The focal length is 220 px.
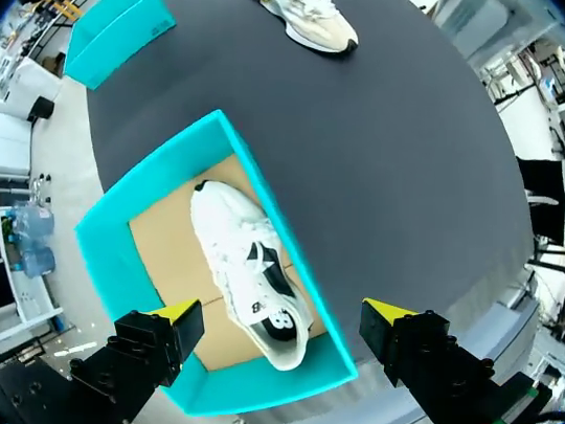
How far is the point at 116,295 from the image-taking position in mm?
264

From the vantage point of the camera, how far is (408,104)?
352 millimetres

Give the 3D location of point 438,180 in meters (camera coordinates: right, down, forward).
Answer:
(0.304, -0.064, 0.350)

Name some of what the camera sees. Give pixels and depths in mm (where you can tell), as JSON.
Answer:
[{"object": "beige shoe", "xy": [311, 9]}, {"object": "shoebox", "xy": [102, 266], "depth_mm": 261}, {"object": "white shoe", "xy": [248, 277], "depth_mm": 261}]

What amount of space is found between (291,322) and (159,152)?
0.30 metres

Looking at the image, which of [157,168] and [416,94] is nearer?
[157,168]

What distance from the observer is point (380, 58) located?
35.3cm

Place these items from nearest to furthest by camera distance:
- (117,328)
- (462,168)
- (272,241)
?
(117,328)
(272,241)
(462,168)

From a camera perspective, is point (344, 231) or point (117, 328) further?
point (344, 231)

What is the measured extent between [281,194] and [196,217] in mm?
141

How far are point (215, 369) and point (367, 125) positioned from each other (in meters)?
0.57

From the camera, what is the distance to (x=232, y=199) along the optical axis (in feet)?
1.00

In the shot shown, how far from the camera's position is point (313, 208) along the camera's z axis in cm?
35.9

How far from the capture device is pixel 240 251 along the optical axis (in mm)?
278

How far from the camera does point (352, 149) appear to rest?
357mm

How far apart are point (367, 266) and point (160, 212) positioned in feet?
1.27

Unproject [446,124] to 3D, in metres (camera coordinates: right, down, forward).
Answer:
(0.347, -0.191, 0.349)

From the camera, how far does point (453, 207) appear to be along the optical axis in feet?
1.15
